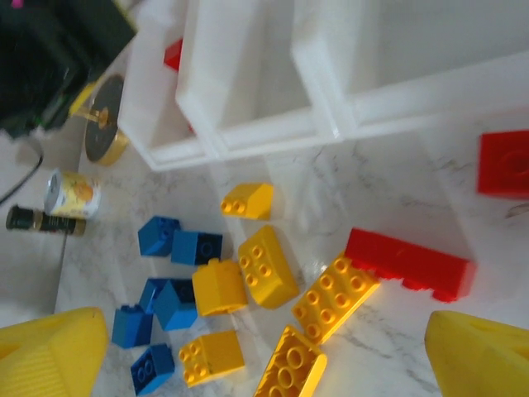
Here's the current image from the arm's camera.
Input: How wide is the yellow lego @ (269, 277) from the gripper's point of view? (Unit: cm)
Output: 3.6 cm
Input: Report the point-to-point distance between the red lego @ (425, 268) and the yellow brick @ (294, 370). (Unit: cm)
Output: 11.5 cm
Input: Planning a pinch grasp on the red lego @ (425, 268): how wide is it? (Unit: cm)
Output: 2.4 cm
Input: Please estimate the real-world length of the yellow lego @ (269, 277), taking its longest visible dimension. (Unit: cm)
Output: 6.0 cm
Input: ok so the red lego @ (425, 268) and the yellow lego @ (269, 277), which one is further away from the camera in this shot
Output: The yellow lego
